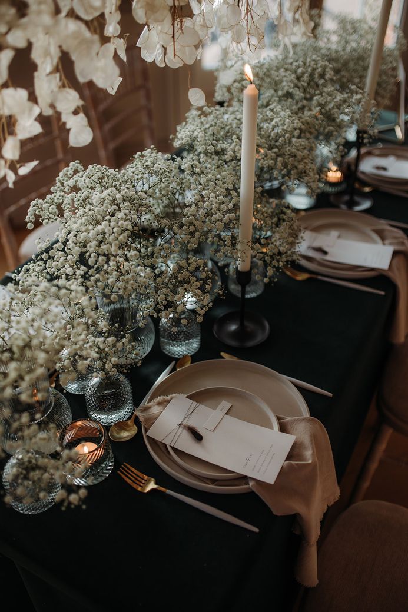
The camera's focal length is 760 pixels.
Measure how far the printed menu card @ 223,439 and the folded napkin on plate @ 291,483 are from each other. around 12.2 centimeters
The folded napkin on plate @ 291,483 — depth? around 107.4 centimeters
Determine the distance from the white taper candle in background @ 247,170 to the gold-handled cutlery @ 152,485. around 49.9 centimeters
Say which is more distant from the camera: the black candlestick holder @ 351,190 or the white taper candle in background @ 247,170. the black candlestick holder
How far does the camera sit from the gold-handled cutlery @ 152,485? around 109.1 centimeters
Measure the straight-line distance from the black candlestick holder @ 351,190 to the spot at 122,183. around 72.8 centimeters
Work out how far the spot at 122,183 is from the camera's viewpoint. around 117.9 centimeters
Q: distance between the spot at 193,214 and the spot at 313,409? around 36.3 centimeters
